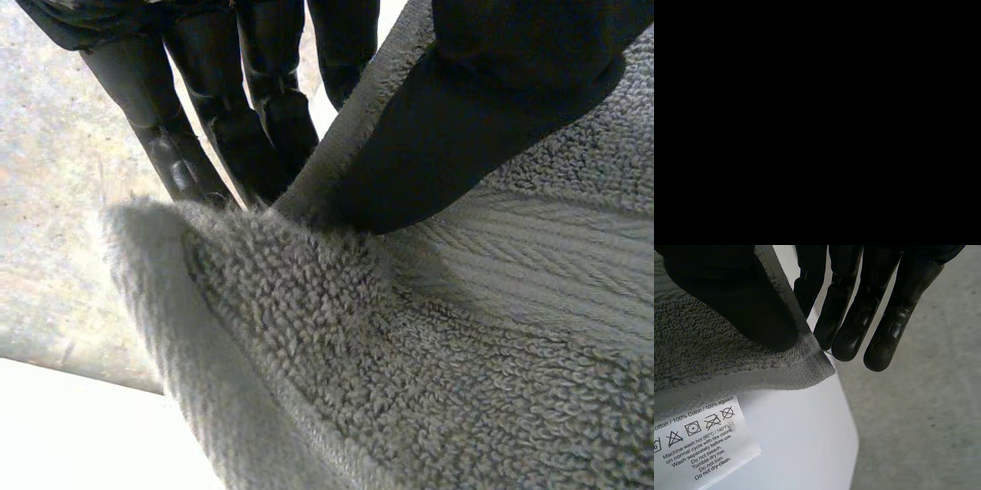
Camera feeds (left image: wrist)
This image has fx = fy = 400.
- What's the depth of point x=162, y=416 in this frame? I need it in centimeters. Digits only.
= 52.1
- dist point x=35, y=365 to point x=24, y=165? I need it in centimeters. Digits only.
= 25.4
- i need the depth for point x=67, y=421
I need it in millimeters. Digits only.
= 436
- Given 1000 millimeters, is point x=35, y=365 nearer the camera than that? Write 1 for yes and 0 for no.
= 1
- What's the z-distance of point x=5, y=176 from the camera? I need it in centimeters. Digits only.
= 45.0
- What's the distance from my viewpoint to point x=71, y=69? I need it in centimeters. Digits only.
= 44.9
